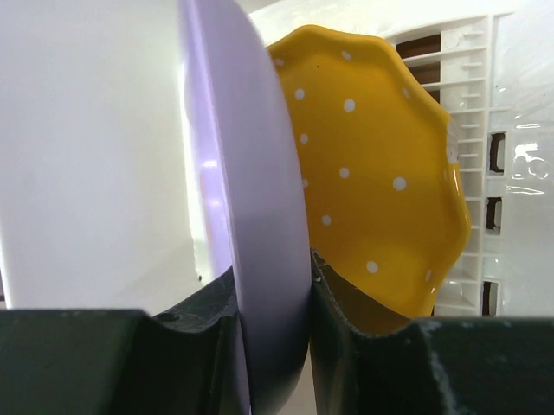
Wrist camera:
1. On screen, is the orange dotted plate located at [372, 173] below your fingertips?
No.
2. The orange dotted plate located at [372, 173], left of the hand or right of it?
I'd say right.
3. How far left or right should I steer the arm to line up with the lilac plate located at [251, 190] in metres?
It's 0.006 metres left.
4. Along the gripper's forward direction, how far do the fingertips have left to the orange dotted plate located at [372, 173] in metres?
Something like 0.059 metres.
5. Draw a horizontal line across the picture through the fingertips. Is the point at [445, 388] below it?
Yes.
